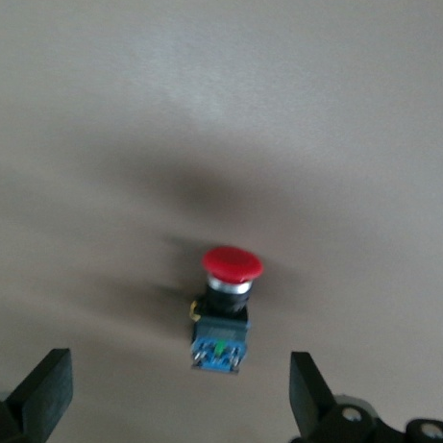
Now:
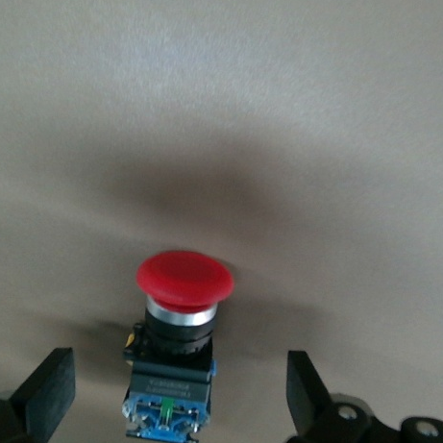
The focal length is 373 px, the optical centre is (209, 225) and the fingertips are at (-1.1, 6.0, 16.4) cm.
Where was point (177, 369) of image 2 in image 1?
[227, 321]
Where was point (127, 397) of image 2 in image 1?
[194, 340]
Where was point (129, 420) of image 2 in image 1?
[194, 356]
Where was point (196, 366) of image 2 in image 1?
[240, 319]
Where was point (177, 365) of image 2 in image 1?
[227, 319]
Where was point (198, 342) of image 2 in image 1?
[240, 304]
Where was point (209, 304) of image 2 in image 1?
[247, 279]
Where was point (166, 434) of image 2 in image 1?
[217, 366]
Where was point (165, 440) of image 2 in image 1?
[217, 370]
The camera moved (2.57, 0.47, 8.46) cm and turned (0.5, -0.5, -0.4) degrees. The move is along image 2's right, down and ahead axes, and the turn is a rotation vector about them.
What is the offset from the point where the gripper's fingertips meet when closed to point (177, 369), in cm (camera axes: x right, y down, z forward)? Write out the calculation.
In image 1: (227, 321)
Lens distortion: small
Corrected for the turn = (227, 321) rotated by (-0.5, 0.5, 0.4) degrees = (230, 325)
Shift in x = 230 − 177 = 53 px
Pixels from centre = 230 − 209 = 21 px
Depth = (focal length × move right − pixels from centre × move ahead) / shift = (373 × 2.57 − 21 × 8.46) / 53 = (958.61 − 177.66) / 53 = 780.95 / 53 = 14.7 cm
Right of the camera = (x − centre x) × depth / focal length = (177 − 209) × 14.7 / 373 = -1.3 cm
Down from the camera = (y − centre y) × depth / focal length = (369 − 225) × 14.7 / 373 = 5.7 cm
Offset = (right, down, depth) − fingertips = (-1.3, 5.7, 14.7) − (-1.1, 6.0, 16.4) = (-0.2, -0.3, -1.7) cm
If I closed now, would that point be between the fingertips? yes
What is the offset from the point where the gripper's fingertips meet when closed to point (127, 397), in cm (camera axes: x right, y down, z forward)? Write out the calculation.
In image 1: (194, 340)
Lens distortion: small
Corrected for the turn = (194, 340) rotated by (-0.5, 0.5, 0.4) degrees = (196, 343)
Shift in x = 196 − 127 = 69 px
Pixels from centre = 196 − 209 = -13 px
Depth = (focal length × move right − pixels from centre × move ahead) / shift = (373 × 2.57 − (-13) × 8.46) / 69 = (958.61 − (-109.98)) / 69 = 1068.59 / 69 = 15.5 cm
Right of the camera = (x − centre x) × depth / focal length = (127 − 209) × 15.5 / 373 = -3.4 cm
Down from the camera = (y − centre y) × depth / focal length = (397 − 225) × 15.5 / 373 = 7.1 cm
Offset = (right, down, depth) − fingertips = (-3.4, 7.1, 15.5) − (-1.1, 6.0, 16.4) = (-2.3, 1.1, -0.9) cm
If I closed now, would that point be between the fingertips? maybe
